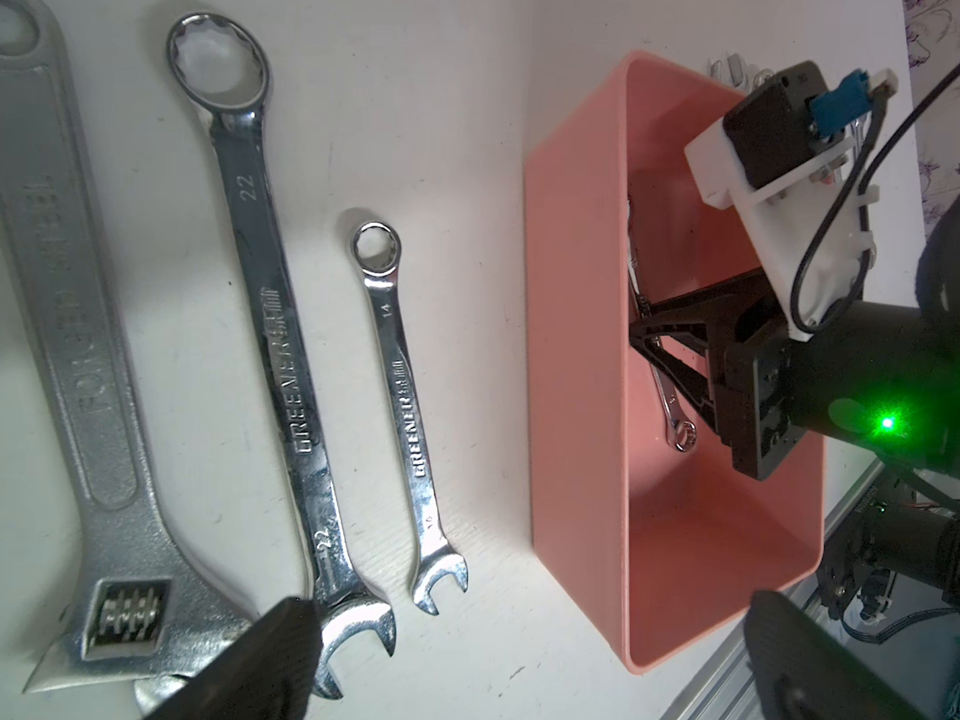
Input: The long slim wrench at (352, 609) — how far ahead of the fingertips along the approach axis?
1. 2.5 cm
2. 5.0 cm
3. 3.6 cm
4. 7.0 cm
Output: 4
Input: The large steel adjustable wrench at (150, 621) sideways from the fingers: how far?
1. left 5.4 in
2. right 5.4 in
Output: 1
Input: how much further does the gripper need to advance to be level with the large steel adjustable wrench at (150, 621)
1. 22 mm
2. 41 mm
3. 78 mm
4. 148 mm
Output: 2
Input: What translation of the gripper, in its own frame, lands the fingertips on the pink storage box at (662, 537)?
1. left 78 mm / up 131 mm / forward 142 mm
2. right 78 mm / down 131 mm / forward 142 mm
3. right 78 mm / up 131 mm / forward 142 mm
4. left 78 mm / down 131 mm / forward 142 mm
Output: 2
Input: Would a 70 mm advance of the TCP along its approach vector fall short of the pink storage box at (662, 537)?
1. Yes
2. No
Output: 1
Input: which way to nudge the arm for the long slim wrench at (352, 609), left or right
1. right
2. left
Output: 2
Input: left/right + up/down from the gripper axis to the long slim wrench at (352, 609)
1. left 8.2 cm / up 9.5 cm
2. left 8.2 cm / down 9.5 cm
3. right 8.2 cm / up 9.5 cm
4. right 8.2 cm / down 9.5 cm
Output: 2
